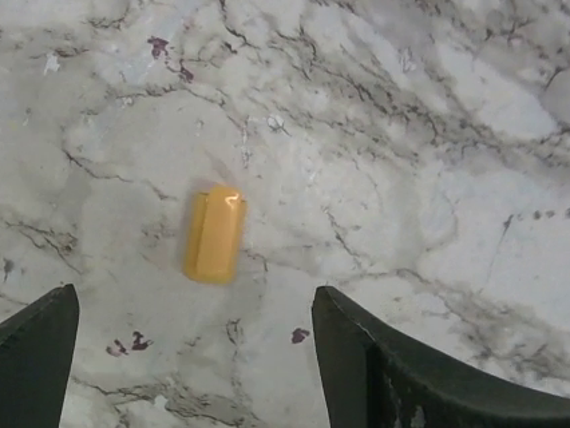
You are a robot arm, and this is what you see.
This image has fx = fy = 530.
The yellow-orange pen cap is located 8 cm from the end effector's fingertips.
